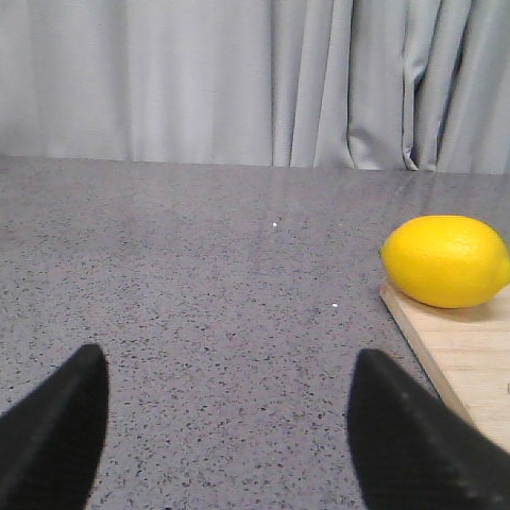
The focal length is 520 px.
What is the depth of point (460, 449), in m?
0.078
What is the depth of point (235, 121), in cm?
71.2
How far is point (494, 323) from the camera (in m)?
0.373
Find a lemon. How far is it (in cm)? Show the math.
Pixel: (448, 260)
Edges: (447, 216), (447, 307)
Apparent span = 307 - 216 = 91 px
Real span: about 6.4 cm
Depth = focal length * real span / apparent span = 520 * 6.4 / 91 = 36.6 cm
